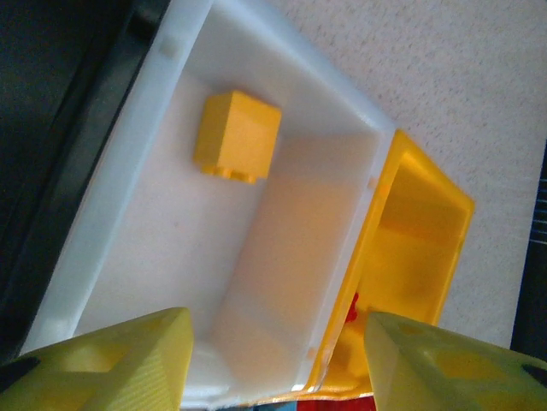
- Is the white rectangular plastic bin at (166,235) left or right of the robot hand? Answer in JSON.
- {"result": "left"}
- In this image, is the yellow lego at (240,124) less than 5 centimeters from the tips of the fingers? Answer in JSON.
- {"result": false}
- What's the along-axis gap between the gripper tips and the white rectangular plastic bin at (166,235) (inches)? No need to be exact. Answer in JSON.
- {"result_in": 4}
